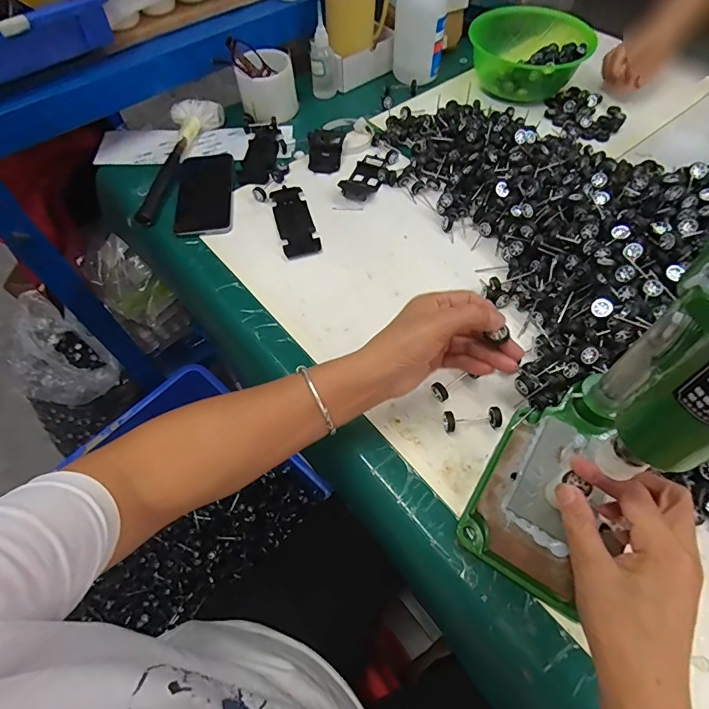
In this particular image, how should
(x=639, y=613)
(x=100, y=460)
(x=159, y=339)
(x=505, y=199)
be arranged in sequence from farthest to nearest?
(x=159, y=339) → (x=505, y=199) → (x=100, y=460) → (x=639, y=613)

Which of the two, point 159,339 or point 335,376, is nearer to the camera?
point 335,376

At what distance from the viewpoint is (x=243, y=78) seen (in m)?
0.652

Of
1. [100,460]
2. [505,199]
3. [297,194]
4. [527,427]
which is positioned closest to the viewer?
[100,460]

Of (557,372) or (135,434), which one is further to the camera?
(557,372)

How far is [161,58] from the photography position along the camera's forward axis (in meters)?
0.646

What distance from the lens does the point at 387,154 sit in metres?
0.637

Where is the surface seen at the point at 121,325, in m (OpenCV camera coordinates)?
(-0.505, -0.063, 0.938)

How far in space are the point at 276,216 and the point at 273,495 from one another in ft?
2.162

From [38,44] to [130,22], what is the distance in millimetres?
154

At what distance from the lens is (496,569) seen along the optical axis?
0.357m

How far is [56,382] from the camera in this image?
1070 millimetres

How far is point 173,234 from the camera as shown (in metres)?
0.577

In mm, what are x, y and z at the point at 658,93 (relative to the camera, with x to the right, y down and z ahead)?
(510, -438, 728)

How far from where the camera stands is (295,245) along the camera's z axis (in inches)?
21.78

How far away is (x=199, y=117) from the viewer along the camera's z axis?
68.4cm

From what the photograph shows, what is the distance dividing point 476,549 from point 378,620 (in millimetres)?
288

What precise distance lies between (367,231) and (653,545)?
0.447 metres

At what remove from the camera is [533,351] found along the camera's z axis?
460 millimetres

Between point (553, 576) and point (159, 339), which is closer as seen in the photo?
point (553, 576)

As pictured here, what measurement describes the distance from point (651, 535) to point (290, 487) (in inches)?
33.45

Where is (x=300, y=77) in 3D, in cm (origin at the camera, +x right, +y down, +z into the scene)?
(-9.2, -47.4, 74.2)

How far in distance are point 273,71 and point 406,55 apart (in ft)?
0.767
